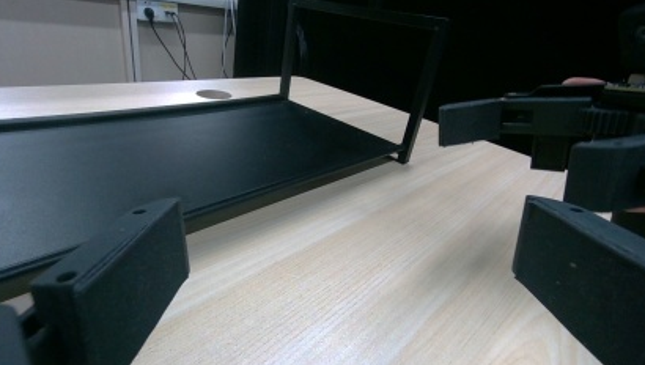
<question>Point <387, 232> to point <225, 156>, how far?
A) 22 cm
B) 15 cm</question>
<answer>B</answer>
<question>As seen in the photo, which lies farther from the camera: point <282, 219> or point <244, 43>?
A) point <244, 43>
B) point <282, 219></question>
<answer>A</answer>
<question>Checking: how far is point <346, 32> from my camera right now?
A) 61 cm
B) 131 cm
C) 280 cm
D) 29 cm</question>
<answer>B</answer>
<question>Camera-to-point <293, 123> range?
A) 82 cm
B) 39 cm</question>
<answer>B</answer>
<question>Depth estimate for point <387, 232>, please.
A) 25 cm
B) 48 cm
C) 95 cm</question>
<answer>A</answer>
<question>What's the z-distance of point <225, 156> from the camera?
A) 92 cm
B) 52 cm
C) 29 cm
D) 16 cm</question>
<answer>C</answer>
